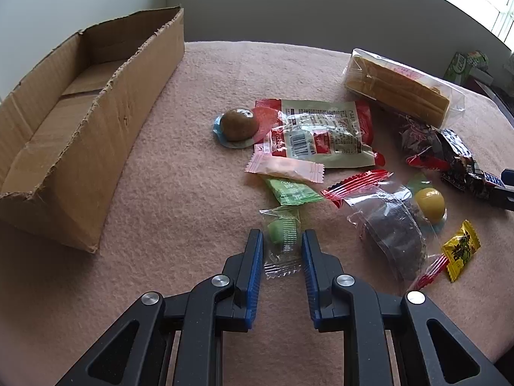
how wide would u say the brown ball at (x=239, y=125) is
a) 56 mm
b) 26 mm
b
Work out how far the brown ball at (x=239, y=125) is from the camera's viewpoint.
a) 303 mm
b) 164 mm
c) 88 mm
b
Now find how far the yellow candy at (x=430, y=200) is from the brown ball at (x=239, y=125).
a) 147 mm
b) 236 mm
a
